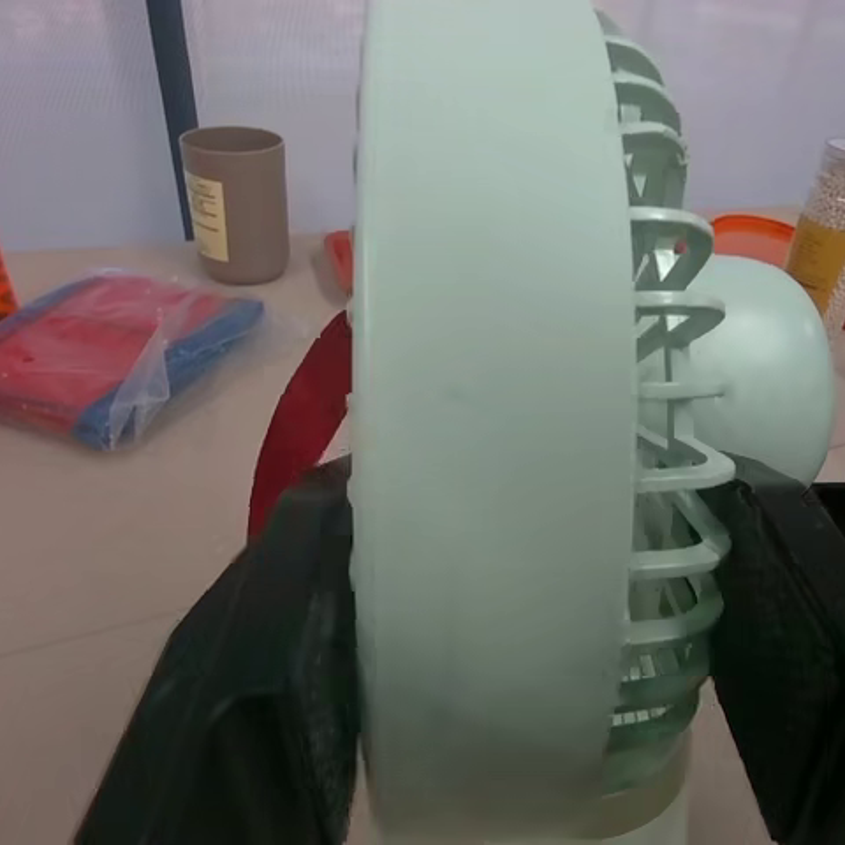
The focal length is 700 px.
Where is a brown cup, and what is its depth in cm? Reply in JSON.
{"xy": [256, 210], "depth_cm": 54.6}
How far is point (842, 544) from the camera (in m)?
0.066
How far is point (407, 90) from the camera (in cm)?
6.6
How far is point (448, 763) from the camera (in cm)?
6.7
